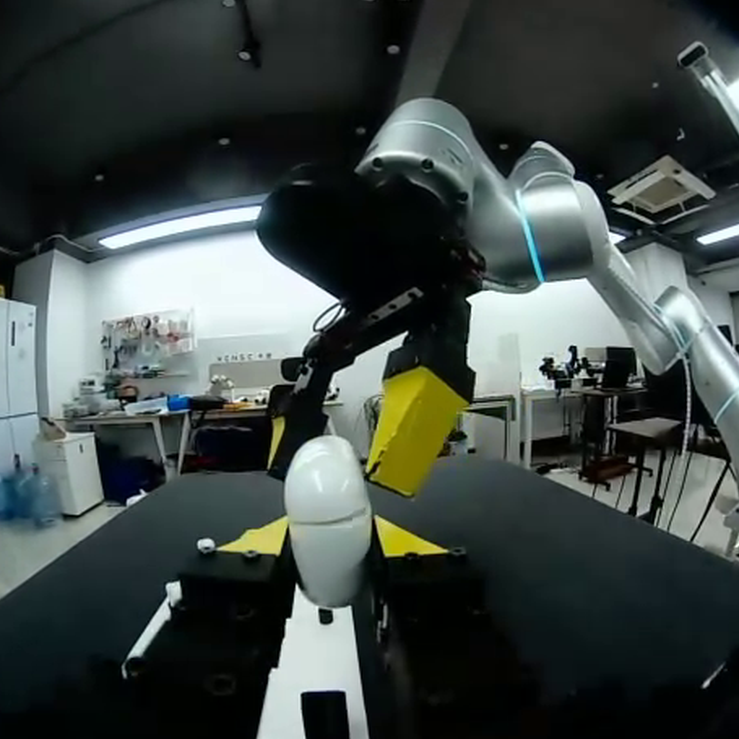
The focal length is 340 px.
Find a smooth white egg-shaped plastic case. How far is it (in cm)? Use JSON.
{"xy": [330, 501], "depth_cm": 9.5}
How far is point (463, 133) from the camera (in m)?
0.224
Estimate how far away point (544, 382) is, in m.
3.033
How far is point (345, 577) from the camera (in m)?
0.092
